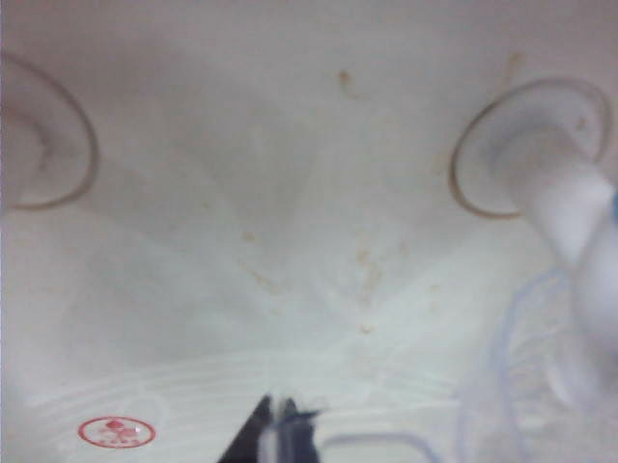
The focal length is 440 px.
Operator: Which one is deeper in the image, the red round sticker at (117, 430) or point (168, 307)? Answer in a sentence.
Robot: Measured from the camera, the farther of point (168, 307) and the red round sticker at (117, 430) is the red round sticker at (117, 430).
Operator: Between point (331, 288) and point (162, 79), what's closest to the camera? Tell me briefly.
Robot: Depth-wise, of point (331, 288) and point (162, 79), the nearer is point (162, 79).
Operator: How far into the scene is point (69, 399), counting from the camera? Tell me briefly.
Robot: The camera is separated from point (69, 399) by 13.4 cm.
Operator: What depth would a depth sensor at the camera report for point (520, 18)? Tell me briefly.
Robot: Point (520, 18) lies at roughly 7.8 cm from the camera.
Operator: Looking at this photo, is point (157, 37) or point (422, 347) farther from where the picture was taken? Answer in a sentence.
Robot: Given point (157, 37) and point (422, 347), the farther one from the lens is point (422, 347).
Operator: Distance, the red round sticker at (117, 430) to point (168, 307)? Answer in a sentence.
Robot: The distance separating the red round sticker at (117, 430) and point (168, 307) is roughly 6.5 cm.
